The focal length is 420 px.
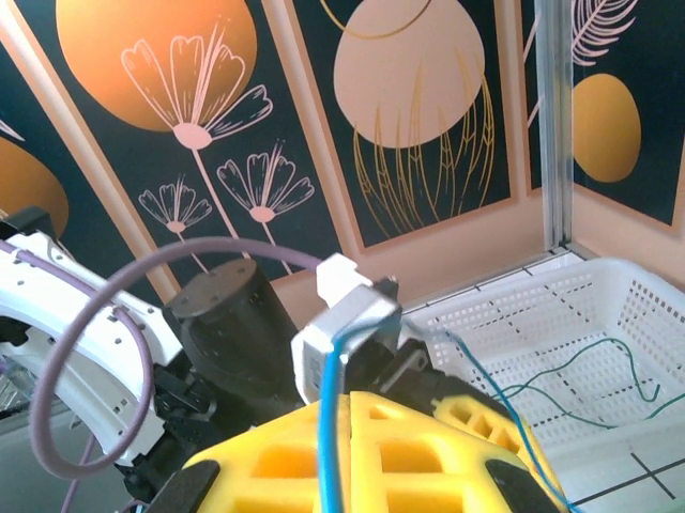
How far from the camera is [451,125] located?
0.74 metres

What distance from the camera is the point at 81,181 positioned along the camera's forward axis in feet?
2.17

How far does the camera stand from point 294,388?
10.14 inches

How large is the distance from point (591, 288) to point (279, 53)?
0.58 meters

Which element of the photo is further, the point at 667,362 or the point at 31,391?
the point at 31,391

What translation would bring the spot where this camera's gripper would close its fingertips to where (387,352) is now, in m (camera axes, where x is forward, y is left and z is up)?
(0.122, -0.021, -0.012)

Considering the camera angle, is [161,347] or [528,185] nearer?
[161,347]

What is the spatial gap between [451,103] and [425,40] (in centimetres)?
11.2

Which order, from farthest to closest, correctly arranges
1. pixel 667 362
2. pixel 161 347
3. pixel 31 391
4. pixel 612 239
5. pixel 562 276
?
pixel 31 391 → pixel 612 239 → pixel 562 276 → pixel 667 362 → pixel 161 347

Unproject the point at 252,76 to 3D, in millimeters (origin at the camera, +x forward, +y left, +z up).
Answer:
(640, 137, 281)

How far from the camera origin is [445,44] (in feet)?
2.21

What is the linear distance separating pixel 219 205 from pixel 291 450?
0.69m

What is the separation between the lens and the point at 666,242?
0.63 m

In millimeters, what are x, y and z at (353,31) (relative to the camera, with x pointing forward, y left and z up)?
(640, -18, 350)

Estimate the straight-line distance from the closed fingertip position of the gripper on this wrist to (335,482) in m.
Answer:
0.03

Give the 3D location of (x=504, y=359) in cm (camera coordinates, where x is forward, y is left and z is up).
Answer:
(63.4, -24.4, -14.9)

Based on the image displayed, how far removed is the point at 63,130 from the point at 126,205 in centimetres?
13.8

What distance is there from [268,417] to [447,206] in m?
0.63

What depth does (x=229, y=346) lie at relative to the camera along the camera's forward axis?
0.24m

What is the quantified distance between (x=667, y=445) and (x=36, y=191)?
914 mm

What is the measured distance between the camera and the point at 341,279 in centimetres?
19.7

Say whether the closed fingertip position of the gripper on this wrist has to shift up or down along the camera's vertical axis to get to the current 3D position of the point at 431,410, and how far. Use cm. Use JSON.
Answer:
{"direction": "down", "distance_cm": 3.7}

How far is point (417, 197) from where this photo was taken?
79.1 centimetres

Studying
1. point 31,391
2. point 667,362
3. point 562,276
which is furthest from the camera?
point 31,391

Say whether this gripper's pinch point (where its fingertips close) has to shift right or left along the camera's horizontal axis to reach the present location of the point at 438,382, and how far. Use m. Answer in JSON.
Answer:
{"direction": "right", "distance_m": 0.046}

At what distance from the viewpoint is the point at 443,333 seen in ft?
2.07

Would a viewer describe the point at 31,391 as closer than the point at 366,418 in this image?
No
